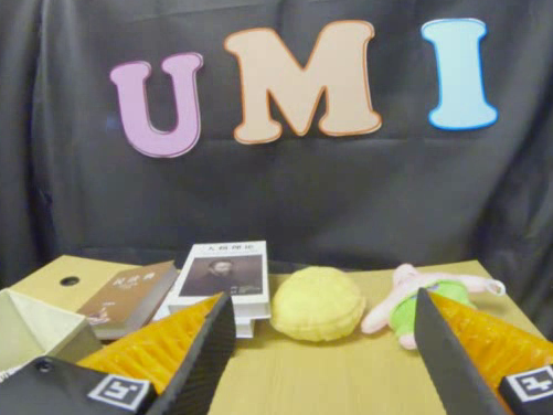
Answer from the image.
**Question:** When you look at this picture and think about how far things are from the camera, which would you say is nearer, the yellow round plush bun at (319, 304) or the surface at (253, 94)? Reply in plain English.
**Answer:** Comparing how far the yellow round plush bun at (319, 304) and the surface at (253, 94) are from the camera, the nearer is the yellow round plush bun at (319, 304).

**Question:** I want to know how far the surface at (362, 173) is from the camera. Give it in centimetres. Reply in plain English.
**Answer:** From the lens, the surface at (362, 173) is about 86.7 centimetres away.

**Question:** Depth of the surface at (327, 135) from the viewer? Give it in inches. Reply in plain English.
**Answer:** The camera sees the surface at (327, 135) at a depth of 33.8 inches.

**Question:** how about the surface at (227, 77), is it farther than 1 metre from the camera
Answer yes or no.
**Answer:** No.

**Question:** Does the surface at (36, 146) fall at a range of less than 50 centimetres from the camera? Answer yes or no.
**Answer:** No.

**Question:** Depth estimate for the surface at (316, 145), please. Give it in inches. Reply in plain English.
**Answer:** In camera coordinates, the surface at (316, 145) has a depth of 34.3 inches.

